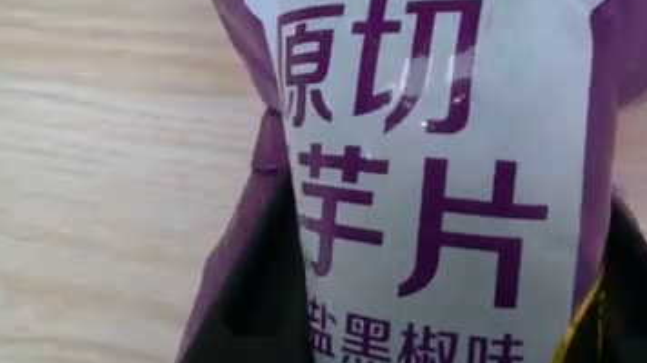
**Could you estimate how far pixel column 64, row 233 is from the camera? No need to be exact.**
0.21 meters.

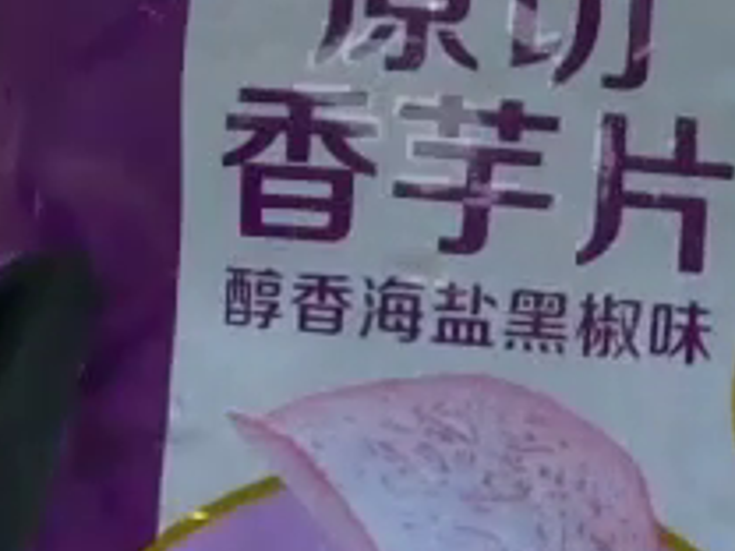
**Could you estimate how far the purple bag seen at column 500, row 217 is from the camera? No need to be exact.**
0.13 meters.

